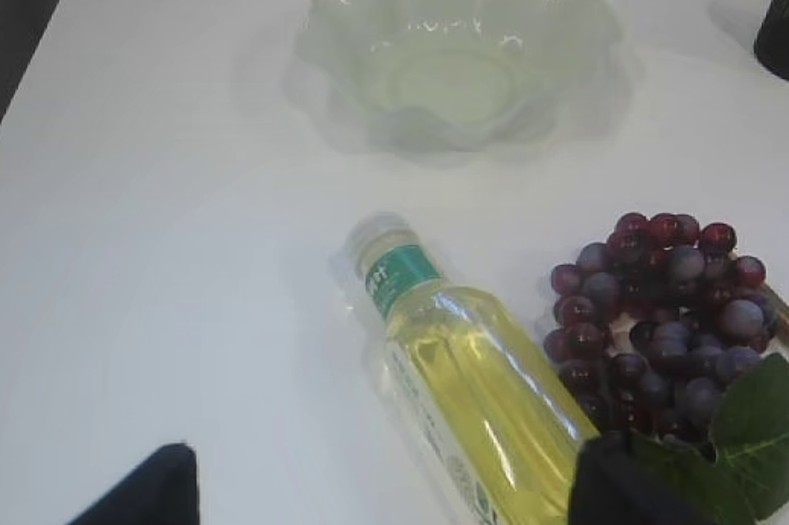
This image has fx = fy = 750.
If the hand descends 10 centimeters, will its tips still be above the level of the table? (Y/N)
Y
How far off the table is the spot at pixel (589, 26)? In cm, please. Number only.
4.7
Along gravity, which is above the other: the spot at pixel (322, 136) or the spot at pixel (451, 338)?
spot at pixel (451, 338)
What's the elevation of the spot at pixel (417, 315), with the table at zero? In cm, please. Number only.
5.6
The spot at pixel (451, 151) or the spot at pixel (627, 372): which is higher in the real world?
spot at pixel (627, 372)
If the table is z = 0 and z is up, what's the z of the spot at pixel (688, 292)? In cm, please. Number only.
4.4
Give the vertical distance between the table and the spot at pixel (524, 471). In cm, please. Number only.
6.0
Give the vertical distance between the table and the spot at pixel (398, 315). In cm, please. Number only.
4.9
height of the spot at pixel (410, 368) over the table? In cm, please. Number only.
4.7
